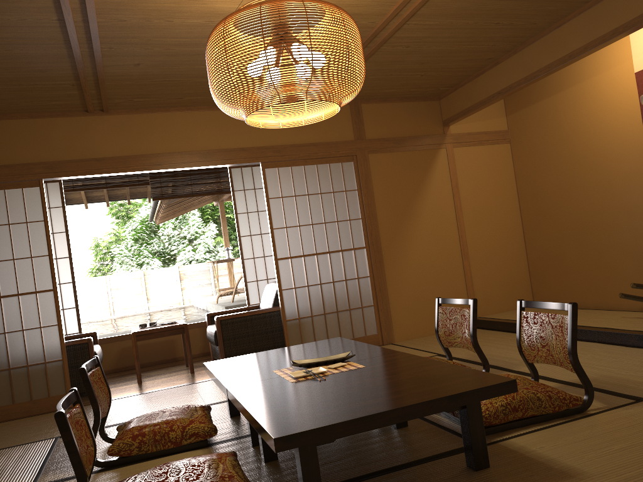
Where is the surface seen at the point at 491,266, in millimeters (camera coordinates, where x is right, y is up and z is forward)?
(1857, -156, 6064)

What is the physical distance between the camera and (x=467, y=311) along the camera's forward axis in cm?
370

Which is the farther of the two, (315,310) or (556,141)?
(315,310)

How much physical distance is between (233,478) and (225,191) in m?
5.13

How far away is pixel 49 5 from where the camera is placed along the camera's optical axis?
3.01 metres

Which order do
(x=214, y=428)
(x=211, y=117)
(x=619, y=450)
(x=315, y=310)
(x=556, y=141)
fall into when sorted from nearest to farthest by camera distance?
(x=619, y=450) → (x=214, y=428) → (x=211, y=117) → (x=556, y=141) → (x=315, y=310)

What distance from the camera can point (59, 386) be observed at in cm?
718

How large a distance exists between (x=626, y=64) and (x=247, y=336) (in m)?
4.19

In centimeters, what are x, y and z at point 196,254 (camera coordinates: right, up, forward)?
(-368, -7, 1642)

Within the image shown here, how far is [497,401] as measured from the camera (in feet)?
8.71

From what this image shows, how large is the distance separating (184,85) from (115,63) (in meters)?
0.71

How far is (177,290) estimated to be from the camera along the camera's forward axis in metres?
12.5

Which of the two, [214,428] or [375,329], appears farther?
[375,329]

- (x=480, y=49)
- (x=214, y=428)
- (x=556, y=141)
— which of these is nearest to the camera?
(x=214, y=428)

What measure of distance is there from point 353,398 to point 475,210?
13.9 feet

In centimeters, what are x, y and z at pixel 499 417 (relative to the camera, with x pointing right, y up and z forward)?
(83, -77, 261)

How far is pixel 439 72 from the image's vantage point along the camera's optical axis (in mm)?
5146

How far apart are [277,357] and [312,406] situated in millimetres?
1345

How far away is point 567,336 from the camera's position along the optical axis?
2790mm

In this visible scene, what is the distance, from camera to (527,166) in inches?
237

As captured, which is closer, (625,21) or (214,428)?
(214,428)

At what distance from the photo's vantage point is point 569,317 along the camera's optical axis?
110 inches

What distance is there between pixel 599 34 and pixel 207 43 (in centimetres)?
288
